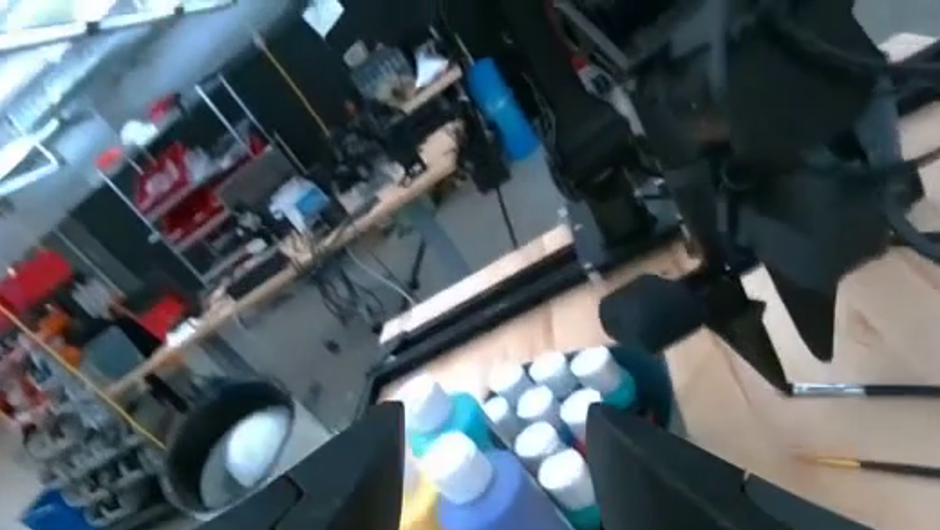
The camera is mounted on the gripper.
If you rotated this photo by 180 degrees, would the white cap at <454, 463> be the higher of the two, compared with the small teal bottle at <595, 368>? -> yes
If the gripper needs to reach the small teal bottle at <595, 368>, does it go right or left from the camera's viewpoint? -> right
